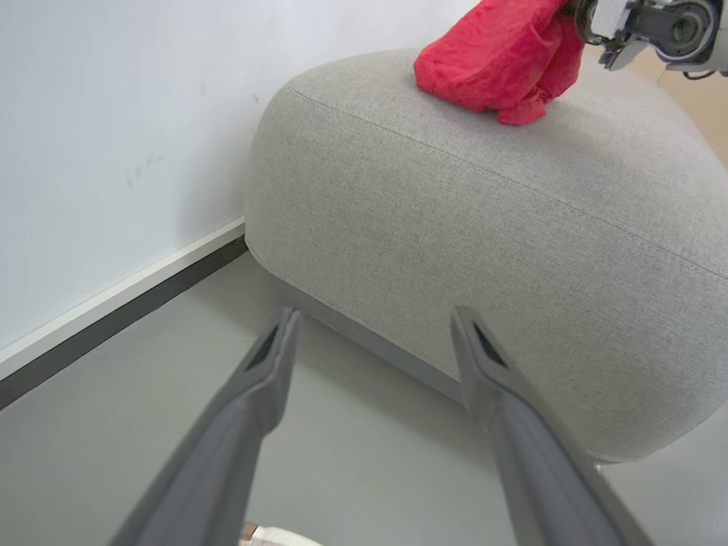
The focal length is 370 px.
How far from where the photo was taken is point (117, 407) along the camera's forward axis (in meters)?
0.414

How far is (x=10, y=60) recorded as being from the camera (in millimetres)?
279

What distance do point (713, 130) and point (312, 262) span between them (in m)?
1.503

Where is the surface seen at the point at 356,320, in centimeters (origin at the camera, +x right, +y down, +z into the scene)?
(-0.9, 5.8, 44.7)

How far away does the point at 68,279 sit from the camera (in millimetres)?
401

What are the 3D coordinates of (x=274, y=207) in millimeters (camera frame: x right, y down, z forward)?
(-103, -75, 427)

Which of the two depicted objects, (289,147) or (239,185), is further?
(239,185)

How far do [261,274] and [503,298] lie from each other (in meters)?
0.425

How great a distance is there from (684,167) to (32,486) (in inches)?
28.18

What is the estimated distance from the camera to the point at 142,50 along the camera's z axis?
0.368 meters

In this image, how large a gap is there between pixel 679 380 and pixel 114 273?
604mm

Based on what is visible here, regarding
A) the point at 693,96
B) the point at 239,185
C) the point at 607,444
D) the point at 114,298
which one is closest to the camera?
the point at 607,444

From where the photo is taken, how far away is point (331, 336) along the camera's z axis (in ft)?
1.846

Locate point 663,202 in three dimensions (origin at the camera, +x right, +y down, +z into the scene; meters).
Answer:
(0.255, -0.061, 0.309)

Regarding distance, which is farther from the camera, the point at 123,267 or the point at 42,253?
the point at 123,267

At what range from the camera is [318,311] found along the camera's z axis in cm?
49.5

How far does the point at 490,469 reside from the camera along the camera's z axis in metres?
0.447

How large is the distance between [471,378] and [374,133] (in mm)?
313

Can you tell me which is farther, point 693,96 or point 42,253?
point 693,96

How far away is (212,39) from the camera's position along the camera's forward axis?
0.431 m

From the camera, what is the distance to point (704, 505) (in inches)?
18.08

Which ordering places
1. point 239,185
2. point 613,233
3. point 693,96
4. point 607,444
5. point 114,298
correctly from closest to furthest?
point 613,233 < point 607,444 < point 114,298 < point 239,185 < point 693,96

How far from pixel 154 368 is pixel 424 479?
363 millimetres
